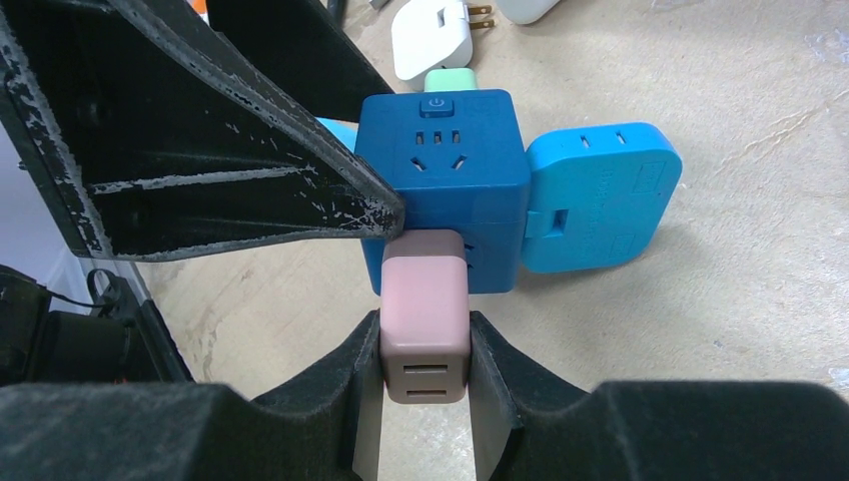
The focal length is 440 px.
Question: Taking the white plug near (x=432, y=24) as the reference, is the pink plug near (x=426, y=341) closer or farther from the camera's point of view?
A) closer B) farther
Answer: A) closer

Question: With the camera as the reference point, is the blue cube socket near (x=441, y=145) closer or farther than the white plug near (x=432, y=24)?
A) closer B) farther
Answer: A) closer

Question: Is the pink plug near (x=426, y=341) too big across to fit between gripper fingers set to 2 inches?
A) Yes B) No
Answer: B) No

Question: Picture-wise, is the white plug near (x=432, y=24) up or down from the blue cube socket near (x=441, y=145)?
A) up B) down
Answer: A) up

